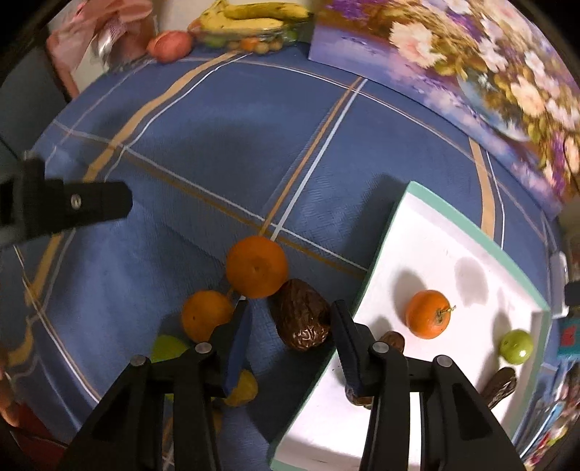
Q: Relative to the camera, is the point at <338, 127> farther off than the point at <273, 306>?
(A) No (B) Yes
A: (B)
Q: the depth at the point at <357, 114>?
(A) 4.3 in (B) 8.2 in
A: (B)
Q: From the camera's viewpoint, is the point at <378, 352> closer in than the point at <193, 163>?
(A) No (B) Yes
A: (B)
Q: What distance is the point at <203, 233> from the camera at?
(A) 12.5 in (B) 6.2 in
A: (B)
